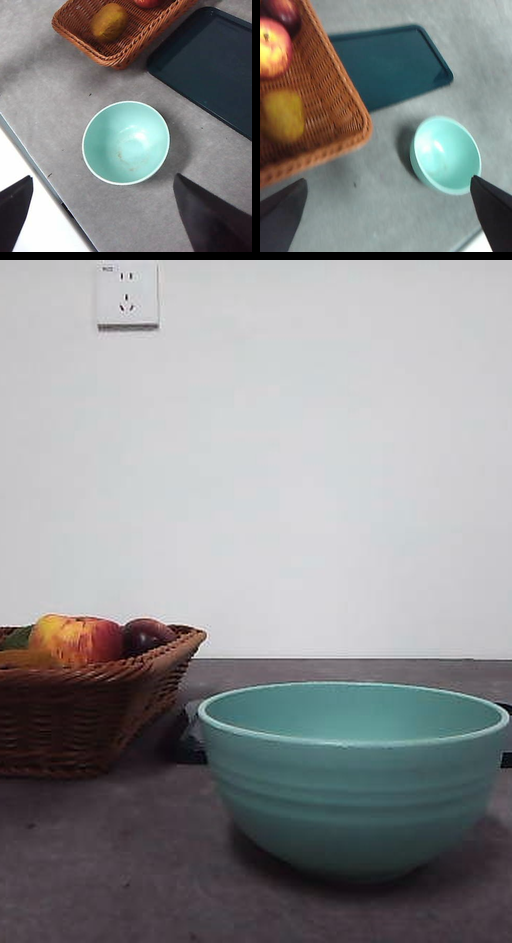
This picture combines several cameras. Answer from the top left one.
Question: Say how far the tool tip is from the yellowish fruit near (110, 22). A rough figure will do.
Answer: 36 centimetres

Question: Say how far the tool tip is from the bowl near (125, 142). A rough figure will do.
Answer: 25 centimetres

